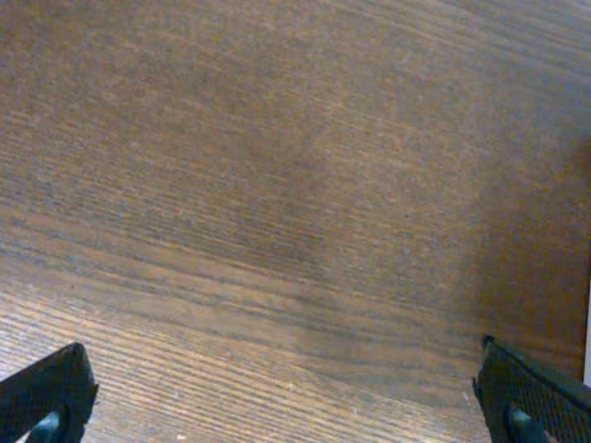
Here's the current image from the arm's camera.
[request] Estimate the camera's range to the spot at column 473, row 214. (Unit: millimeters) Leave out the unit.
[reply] 182
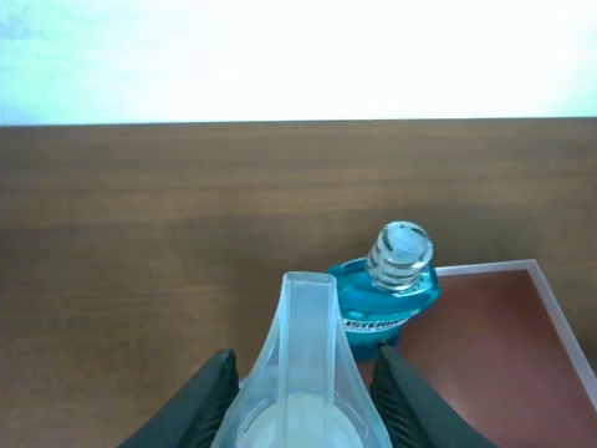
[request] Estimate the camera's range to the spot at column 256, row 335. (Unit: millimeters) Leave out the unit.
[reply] 366
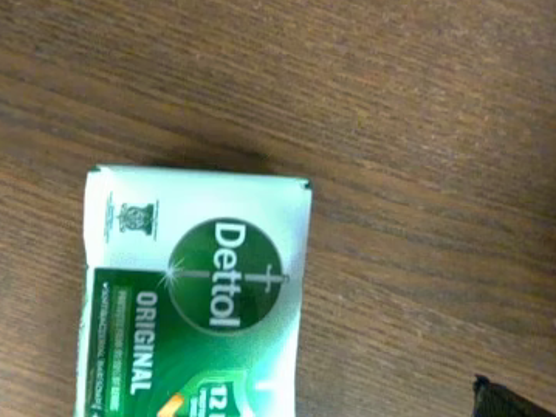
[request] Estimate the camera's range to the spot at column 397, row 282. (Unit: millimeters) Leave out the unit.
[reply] 157
